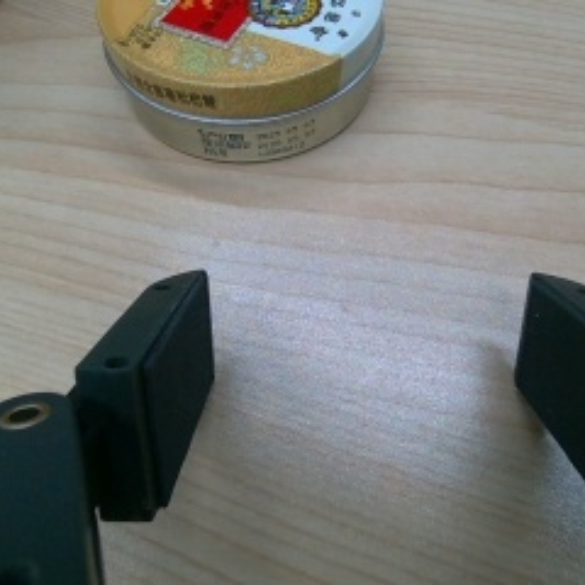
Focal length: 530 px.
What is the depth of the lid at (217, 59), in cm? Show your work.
Physical size ≈ 6.0 cm
Endpoints: (113, 59), (371, 59)
Size in pixels = 371 - 113 = 258 px
Depth = focal length · physical size / size in pixels = 530 · 6.0 / 258 = 12.3 cm
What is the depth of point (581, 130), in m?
0.141
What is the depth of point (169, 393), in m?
0.071
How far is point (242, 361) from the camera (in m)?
0.109
